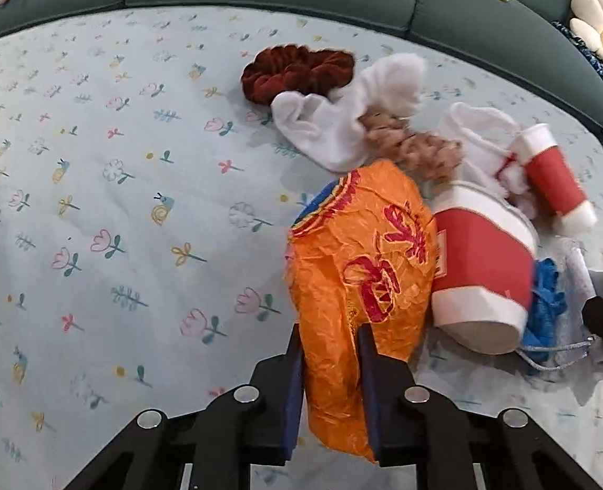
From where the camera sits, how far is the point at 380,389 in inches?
3.18

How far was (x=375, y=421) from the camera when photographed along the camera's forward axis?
0.070 m

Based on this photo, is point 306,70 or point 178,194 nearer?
point 178,194

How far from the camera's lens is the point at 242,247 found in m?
0.179

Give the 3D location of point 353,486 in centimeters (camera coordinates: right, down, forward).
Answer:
(2.3, 12.2, 12.9)

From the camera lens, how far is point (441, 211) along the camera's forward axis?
0.557 feet

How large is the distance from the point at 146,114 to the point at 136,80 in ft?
0.178

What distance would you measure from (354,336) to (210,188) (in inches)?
5.13

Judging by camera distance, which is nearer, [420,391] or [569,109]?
[420,391]

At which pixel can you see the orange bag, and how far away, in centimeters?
(365, 275), 11.8 centimeters

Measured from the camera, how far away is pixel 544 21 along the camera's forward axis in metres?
0.636

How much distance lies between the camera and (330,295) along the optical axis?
108 millimetres

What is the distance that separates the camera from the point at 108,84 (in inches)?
8.87

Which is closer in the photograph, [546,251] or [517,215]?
[517,215]

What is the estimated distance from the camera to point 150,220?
17.9 cm

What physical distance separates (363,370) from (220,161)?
0.529 ft

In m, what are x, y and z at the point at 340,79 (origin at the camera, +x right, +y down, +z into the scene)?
(0.027, -0.123, 0.218)

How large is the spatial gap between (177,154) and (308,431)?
184mm
